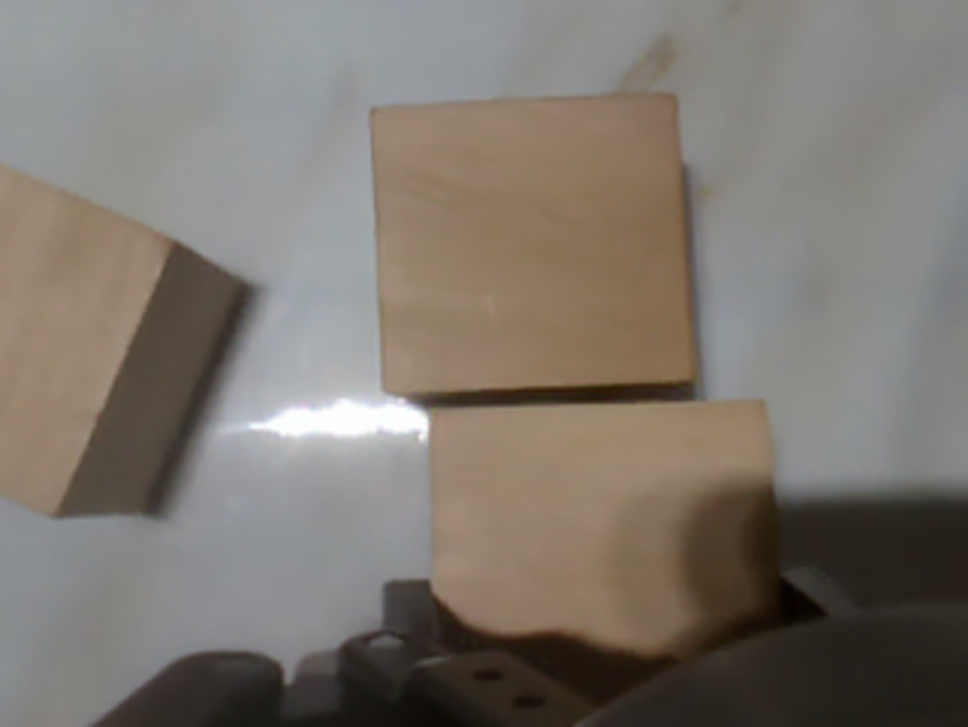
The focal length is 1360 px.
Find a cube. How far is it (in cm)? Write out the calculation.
Location: (532, 215)
Edge pixels: (377, 253), (684, 239)
Span in pixels = √((684 - 377)² + (253 - 239)²) = 307 px
Actual span ≈ 4.9 cm
Distance = focal length × actual span / span in pixels = 1360 × 4.9 / 307 = 21.7 cm
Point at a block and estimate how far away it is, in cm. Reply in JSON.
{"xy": [22, 351], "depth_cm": 22.6}
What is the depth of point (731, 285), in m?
0.26
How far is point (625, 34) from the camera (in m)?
0.27
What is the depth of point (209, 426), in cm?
27.1
